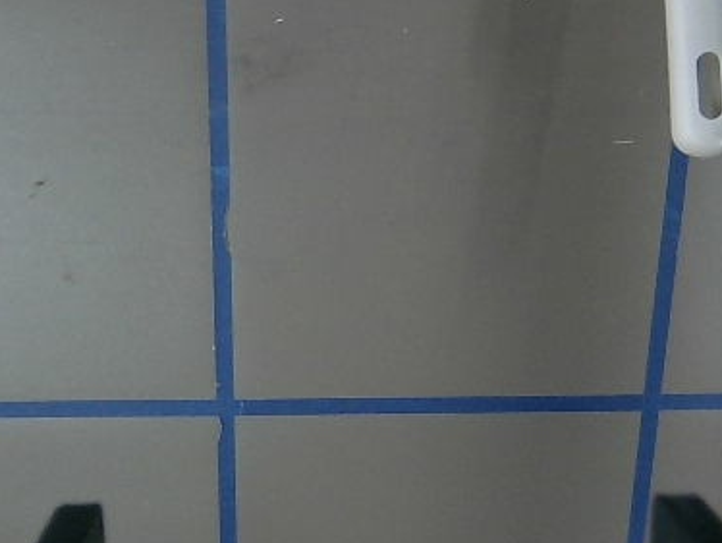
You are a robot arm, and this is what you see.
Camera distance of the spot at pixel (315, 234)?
47.4 centimeters

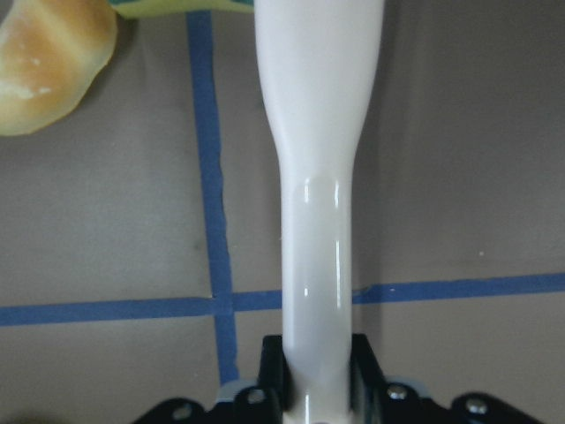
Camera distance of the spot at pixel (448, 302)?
20.2 centimeters

